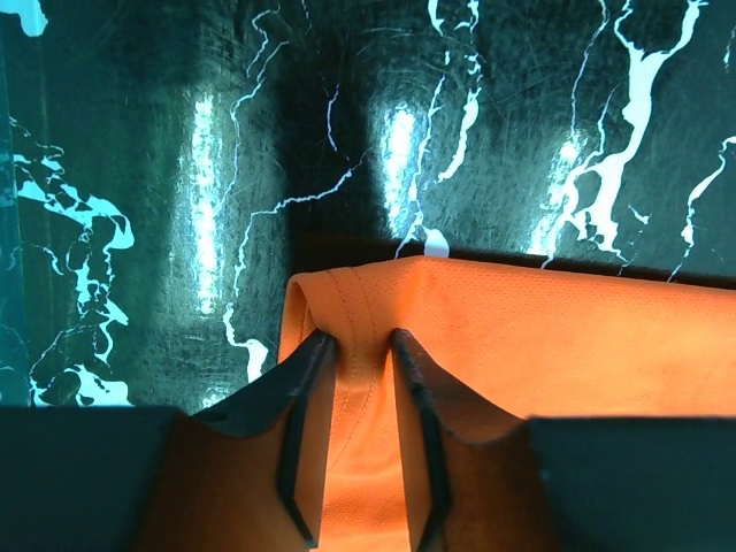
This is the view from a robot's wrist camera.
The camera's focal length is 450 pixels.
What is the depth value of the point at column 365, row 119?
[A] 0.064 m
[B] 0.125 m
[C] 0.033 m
[B]
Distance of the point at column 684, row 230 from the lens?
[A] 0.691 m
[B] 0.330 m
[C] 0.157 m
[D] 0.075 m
[C]
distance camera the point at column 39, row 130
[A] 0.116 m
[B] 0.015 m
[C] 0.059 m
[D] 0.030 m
[A]
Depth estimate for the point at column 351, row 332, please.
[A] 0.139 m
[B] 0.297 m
[A]
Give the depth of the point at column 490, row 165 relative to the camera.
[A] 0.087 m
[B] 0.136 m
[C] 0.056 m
[B]
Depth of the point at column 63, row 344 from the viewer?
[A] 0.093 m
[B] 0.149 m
[B]
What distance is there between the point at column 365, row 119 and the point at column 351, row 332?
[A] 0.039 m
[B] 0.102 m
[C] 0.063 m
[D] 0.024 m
[C]
